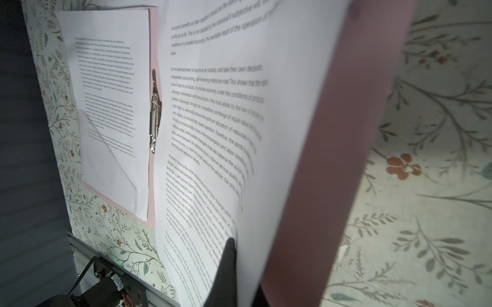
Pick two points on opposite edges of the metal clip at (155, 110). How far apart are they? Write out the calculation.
True size ≈ 8.9 cm
Edge pixels: (154, 153), (156, 86)
Size in the image = √((156 - 154)² + (153 - 86)²) = 67 px
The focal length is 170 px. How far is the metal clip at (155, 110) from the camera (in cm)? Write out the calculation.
Depth = focal length × true size / size in the image = 170 × 8.9 / 67 = 22.6 cm
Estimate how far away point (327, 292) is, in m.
0.167
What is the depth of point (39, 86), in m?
0.491
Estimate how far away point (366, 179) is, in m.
0.138
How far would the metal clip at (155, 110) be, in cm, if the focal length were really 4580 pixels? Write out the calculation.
Depth = focal length × true size / size in the image = 4580 × 8.9 / 67 = 608.4 cm
